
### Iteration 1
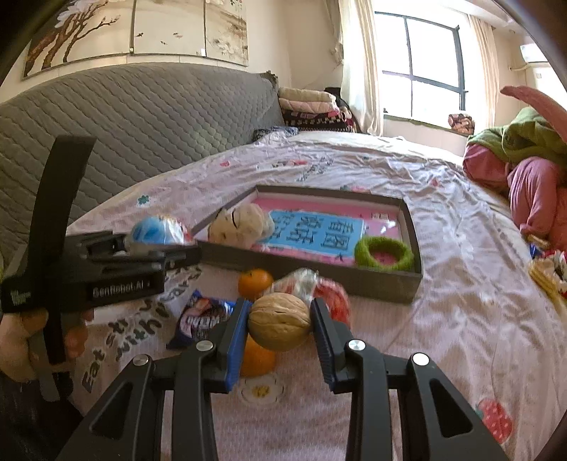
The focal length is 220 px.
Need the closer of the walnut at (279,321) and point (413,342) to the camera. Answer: walnut at (279,321)
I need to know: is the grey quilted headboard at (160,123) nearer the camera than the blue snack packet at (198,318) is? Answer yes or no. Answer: no
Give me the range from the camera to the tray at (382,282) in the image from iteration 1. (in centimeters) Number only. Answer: 19.7

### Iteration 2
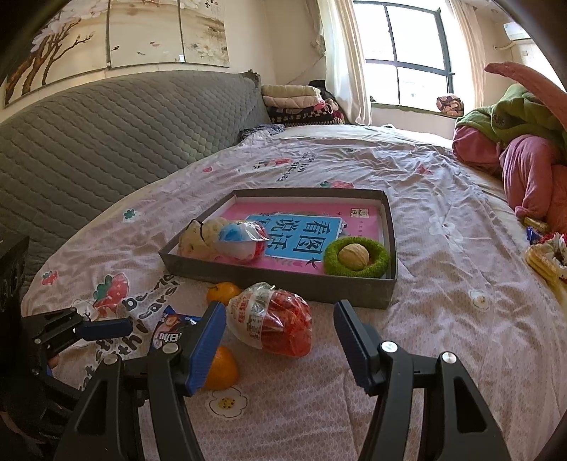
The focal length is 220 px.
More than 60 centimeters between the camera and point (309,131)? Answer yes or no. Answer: yes
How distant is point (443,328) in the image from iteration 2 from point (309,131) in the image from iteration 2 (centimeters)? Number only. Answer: 137.5
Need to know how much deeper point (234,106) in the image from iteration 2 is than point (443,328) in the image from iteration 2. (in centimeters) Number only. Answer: 109.2
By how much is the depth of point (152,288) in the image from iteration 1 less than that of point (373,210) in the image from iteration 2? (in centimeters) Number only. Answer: 22.2
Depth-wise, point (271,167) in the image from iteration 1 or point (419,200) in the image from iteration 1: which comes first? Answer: point (419,200) in the image from iteration 1
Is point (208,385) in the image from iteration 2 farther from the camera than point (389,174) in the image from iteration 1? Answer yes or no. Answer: no
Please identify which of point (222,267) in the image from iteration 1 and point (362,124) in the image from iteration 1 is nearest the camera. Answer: point (222,267) in the image from iteration 1
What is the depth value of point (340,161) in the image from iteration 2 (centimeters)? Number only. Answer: 60.7
